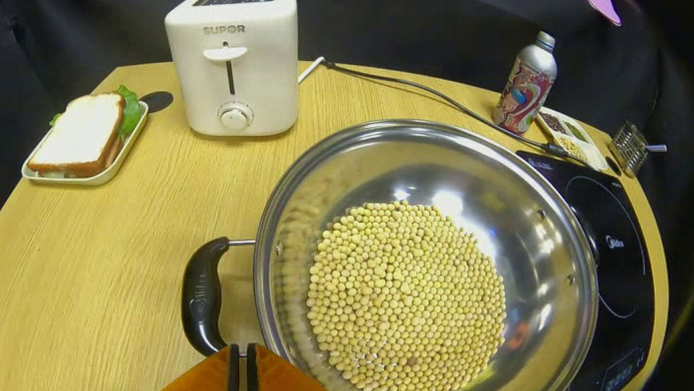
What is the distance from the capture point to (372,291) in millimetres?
225

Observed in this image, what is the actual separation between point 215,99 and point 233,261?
169 millimetres

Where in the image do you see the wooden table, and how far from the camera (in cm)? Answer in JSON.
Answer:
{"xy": [66, 299], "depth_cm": 16.1}

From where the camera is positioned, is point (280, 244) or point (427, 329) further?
point (427, 329)

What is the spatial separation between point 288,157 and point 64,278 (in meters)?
0.250

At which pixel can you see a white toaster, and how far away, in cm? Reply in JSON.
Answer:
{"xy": [235, 59], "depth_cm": 23.2}

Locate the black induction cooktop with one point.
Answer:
[617,250]

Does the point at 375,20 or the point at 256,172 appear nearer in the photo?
the point at 256,172

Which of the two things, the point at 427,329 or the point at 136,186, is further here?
the point at 136,186

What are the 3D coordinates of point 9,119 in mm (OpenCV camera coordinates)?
(-613, -196, 318)

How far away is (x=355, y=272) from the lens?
23.1 cm

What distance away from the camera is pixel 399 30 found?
51.3cm

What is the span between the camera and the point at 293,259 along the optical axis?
206 millimetres

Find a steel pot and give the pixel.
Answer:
(540, 250)

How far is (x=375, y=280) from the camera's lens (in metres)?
0.232

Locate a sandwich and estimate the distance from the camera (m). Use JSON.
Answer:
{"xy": [84, 139], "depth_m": 0.231}

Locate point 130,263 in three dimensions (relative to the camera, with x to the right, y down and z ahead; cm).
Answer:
(-16.8, 6.1, 20.0)

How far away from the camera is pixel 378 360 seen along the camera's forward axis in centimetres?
19.3

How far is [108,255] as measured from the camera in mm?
199

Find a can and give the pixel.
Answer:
(528, 80)

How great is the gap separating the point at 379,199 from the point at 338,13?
42.9 centimetres

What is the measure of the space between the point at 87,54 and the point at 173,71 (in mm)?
238

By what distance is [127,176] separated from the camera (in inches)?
10.04
